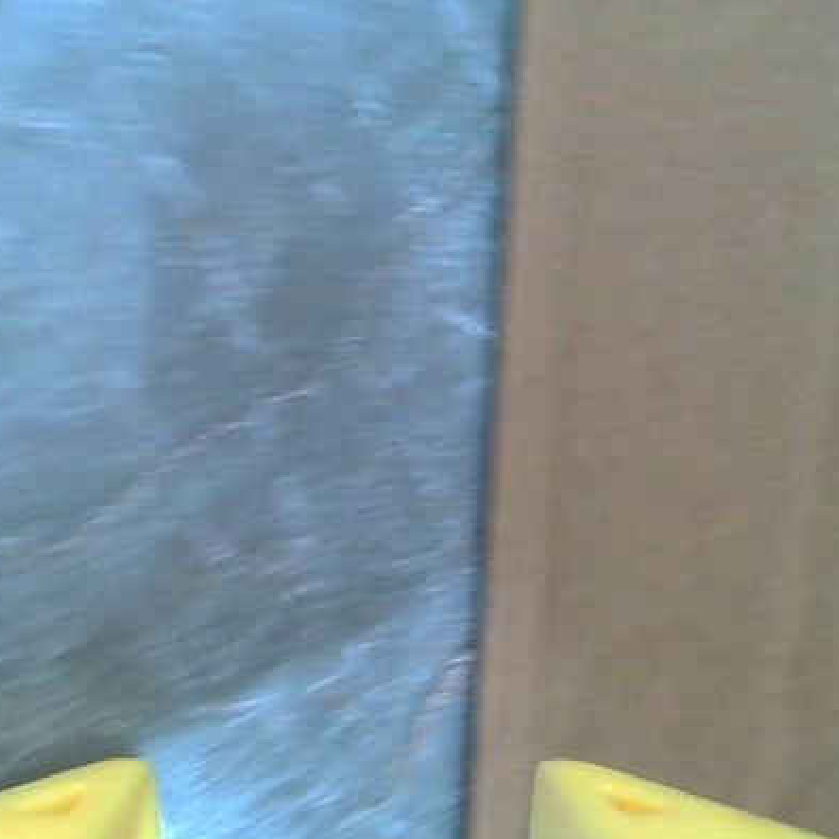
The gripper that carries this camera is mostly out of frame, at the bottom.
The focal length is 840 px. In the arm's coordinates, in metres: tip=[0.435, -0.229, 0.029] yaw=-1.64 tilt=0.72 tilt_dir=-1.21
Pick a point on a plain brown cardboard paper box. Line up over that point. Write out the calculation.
Plain brown cardboard paper box: pixel (753, 590)
Going straight down, the gripper lands at: (272, 753)
Gap right in the picture ≈ 0.104 m
Gap up in the picture ≈ 0.003 m
Picture right, in the arm's axes = (cos(yaw), sin(yaw)) = (cos(-1.64), sin(-1.64)) = (-0.069, -0.998)
Picture up, in the arm's axes = (-sin(yaw), cos(yaw)) = (0.998, -0.069)
Move = gap right × picture right + gap up × picture up = 0.104 × (-0.069, -0.998) + 0.003 × (0.998, -0.069) = (-0.004, -0.104) m
Target = tip + move = (0.435, -0.229) + (-0.004, -0.104) = (0.431, -0.333) m
Length of the move = √((-0.004)² + (-0.104)²) = 0.104 m
Already lined up (within 0.02 m)? 0.104 ≥ 0.02, so no
